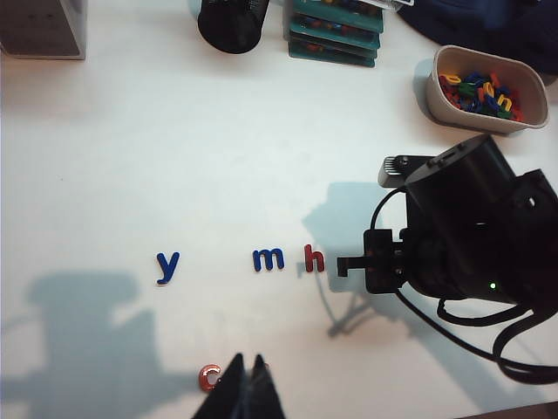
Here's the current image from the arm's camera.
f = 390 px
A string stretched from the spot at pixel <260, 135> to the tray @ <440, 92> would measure 25.2 centimetres.
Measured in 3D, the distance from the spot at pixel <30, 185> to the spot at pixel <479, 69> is 61.0 centimetres.
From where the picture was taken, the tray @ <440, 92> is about 53.4 centimetres away.
